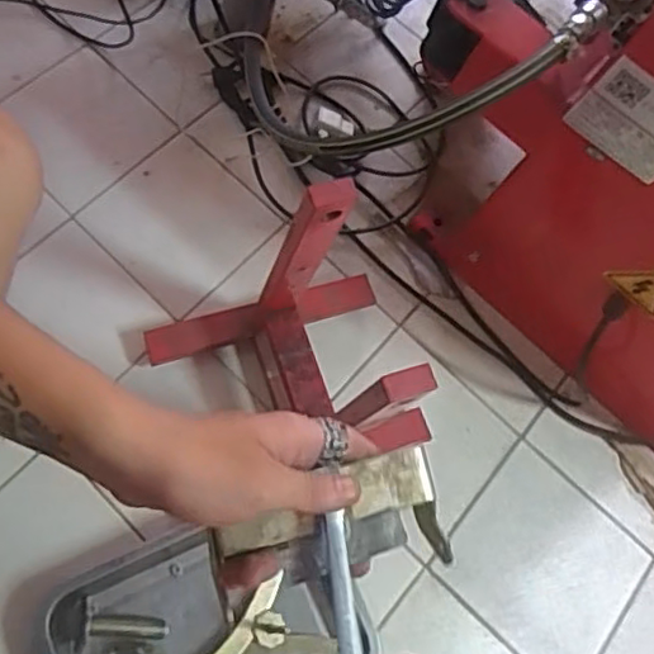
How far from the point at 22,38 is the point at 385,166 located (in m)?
0.593

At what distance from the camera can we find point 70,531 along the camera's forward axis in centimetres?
86.8

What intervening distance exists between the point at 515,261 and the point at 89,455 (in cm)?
75.4

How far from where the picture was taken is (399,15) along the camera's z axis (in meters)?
1.188

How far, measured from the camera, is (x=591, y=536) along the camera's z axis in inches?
39.77

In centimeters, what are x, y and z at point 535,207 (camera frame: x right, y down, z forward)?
(25.6, -15.2, 94.9)

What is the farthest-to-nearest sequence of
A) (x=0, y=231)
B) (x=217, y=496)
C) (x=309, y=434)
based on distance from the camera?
(x=0, y=231) > (x=309, y=434) > (x=217, y=496)

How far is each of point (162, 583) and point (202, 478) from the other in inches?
22.66

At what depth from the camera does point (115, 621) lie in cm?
84.5

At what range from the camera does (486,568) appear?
96.2 cm

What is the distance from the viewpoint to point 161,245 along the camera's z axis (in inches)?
39.88

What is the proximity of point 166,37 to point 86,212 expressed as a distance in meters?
0.331

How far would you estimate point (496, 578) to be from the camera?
962 millimetres

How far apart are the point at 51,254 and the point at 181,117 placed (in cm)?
29.7

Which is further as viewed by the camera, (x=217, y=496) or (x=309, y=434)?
(x=309, y=434)

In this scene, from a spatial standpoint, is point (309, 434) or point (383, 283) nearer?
point (309, 434)

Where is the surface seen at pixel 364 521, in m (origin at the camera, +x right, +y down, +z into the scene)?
(0.019, 0.103, 0.435)

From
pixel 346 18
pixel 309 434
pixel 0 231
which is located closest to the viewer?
pixel 309 434

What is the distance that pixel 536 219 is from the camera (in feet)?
3.154

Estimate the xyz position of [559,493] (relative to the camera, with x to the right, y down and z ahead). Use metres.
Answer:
(0.287, 0.201, 1.015)

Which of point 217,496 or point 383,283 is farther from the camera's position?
point 383,283

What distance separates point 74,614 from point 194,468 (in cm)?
56.9

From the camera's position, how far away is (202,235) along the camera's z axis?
1.028 m
